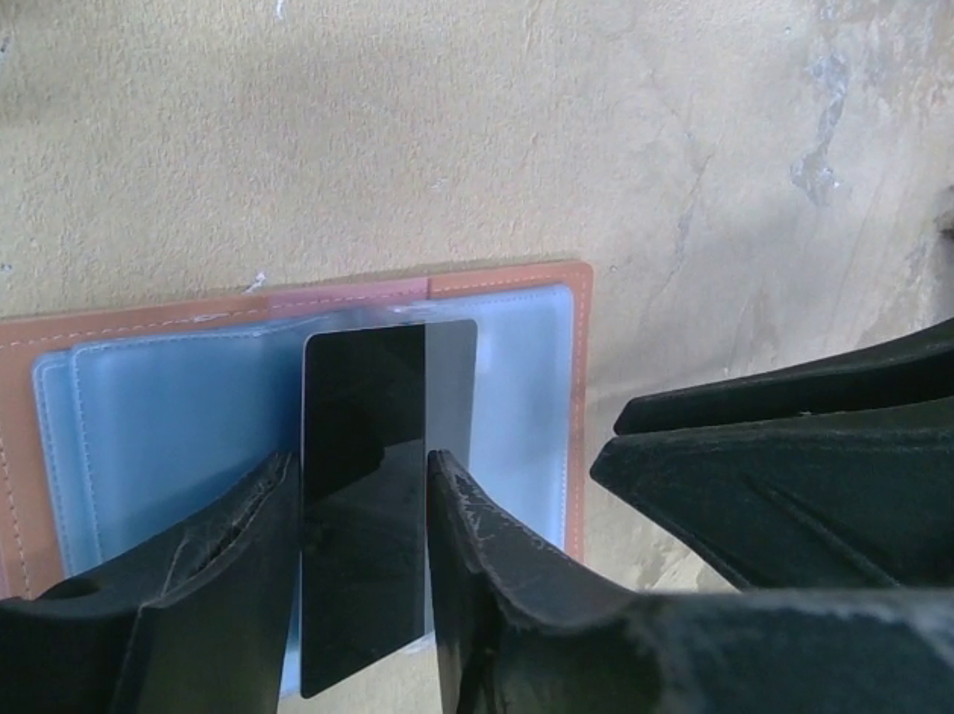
Give the horizontal offset in the image from the fingertips to the black card at (389, 376).
Answer: 0.006 m to the right.
What forward distance along the tool axis separates the fingertips from the black card at (389, 376)?
Answer: Around 0.017 m.
